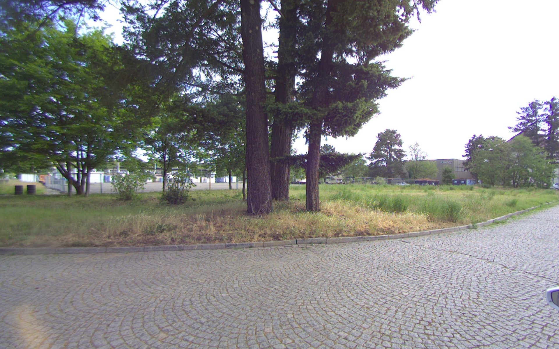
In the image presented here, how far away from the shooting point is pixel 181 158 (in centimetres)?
2817

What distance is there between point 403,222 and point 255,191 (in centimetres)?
500

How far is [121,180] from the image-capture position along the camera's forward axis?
15.4m

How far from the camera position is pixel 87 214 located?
974cm

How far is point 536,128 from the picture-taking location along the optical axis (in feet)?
217

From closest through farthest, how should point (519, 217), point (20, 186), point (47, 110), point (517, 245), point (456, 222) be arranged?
point (517, 245) → point (456, 222) → point (519, 217) → point (47, 110) → point (20, 186)

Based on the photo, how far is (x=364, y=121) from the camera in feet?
32.8

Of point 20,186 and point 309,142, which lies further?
point 20,186

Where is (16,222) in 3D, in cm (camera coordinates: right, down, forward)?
(-773, 128, 836)

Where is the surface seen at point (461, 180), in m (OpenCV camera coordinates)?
(34.46, 0.73, 54.97)

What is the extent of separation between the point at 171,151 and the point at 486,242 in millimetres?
24437

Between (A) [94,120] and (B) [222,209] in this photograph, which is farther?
(A) [94,120]

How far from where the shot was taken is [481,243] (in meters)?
7.16

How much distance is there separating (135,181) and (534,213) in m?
21.2

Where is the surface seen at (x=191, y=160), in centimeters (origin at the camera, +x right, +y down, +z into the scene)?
(-824, -142, 2611)

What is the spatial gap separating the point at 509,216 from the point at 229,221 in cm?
1321

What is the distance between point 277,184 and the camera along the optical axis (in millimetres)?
11846

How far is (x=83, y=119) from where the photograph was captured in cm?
1839

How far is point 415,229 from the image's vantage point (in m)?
8.88

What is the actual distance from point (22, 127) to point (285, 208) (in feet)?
57.6

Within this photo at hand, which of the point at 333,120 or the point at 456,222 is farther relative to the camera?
the point at 456,222

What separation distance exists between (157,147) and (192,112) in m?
21.5

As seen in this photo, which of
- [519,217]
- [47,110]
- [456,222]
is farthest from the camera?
[47,110]
